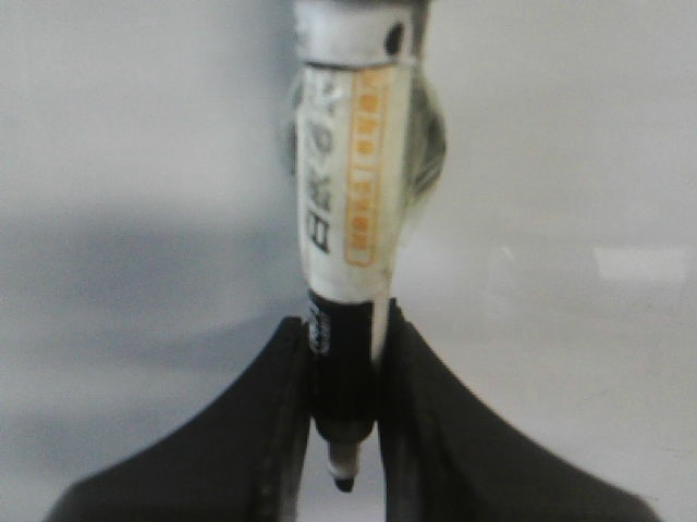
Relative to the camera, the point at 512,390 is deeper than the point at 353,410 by 3.8 centimetres.
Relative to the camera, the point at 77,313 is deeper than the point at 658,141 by 3.5 centimetres.
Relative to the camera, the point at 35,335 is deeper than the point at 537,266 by 2.3 centimetres.
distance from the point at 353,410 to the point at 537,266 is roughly 5.2 centimetres
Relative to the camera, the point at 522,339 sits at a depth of 13.5 centimetres.
